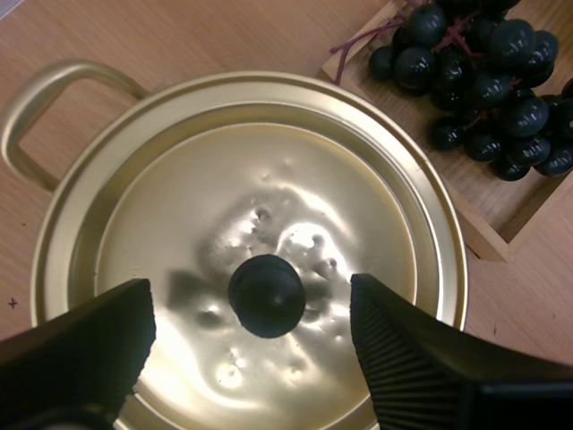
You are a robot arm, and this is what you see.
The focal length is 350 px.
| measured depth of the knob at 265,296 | 0.109 meters |
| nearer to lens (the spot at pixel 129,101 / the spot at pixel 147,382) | the spot at pixel 147,382 |
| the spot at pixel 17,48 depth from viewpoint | 0.195 meters |
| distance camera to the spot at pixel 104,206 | 0.130 meters |
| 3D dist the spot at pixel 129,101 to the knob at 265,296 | 0.157 meters |
